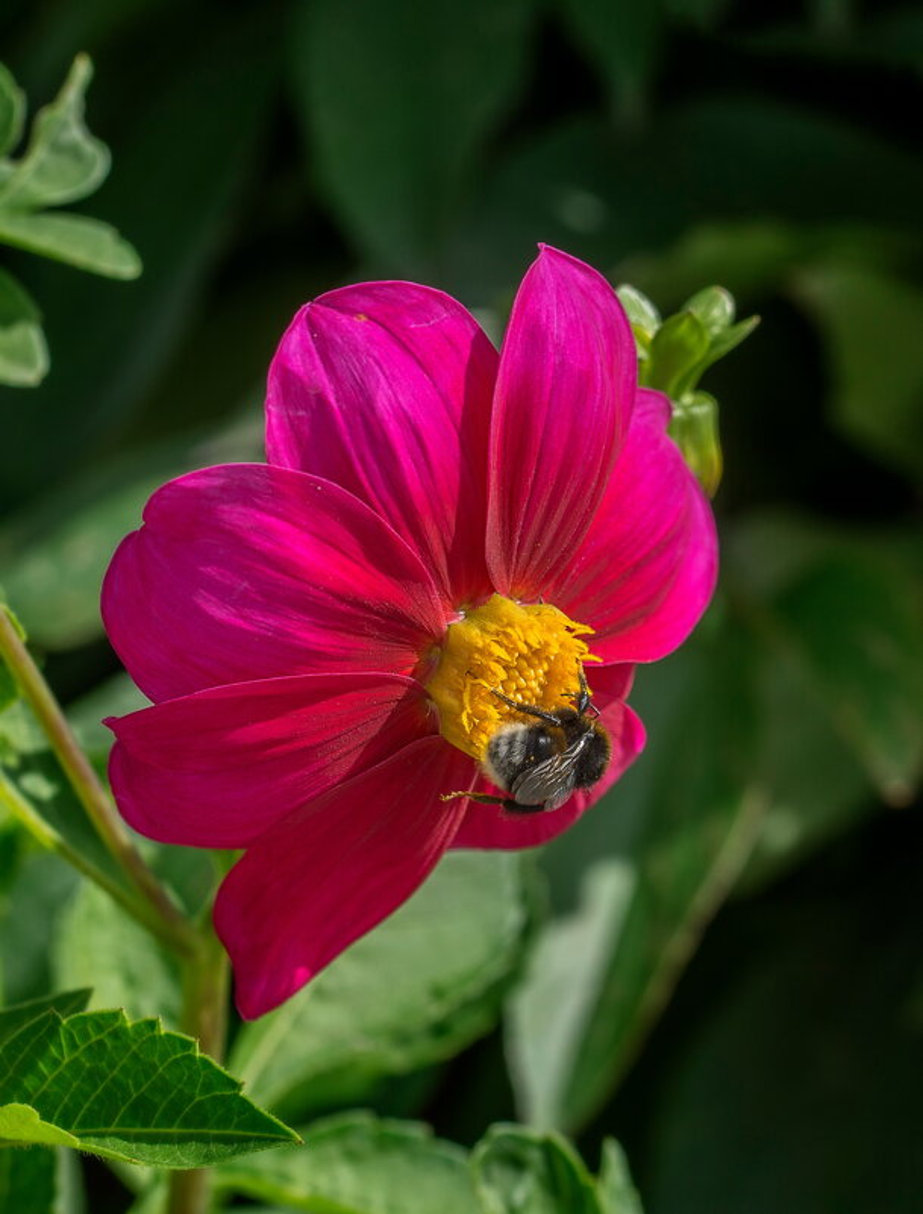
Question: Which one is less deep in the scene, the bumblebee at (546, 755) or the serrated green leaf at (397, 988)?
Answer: bumblebee

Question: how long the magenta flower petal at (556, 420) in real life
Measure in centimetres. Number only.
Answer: 3.6

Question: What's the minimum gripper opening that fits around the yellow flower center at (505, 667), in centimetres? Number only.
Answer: 1.8

